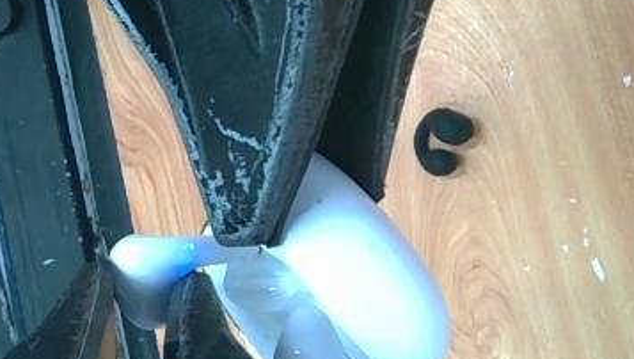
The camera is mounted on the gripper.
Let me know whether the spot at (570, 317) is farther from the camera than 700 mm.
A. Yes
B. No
B
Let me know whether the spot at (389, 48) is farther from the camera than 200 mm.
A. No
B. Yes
A
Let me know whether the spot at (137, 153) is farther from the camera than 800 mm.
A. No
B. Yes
A
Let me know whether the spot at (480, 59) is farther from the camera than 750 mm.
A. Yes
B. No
B
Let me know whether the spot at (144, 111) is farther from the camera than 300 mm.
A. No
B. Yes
B
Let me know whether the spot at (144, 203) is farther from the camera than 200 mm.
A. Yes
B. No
A
